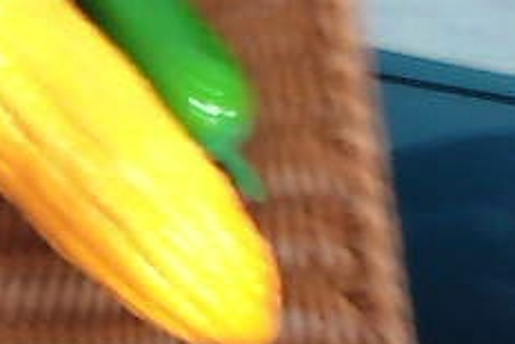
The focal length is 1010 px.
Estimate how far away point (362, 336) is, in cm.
28.1
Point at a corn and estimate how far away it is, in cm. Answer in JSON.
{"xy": [43, 105], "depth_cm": 24.6}
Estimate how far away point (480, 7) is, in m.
0.443
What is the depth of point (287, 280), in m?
0.295
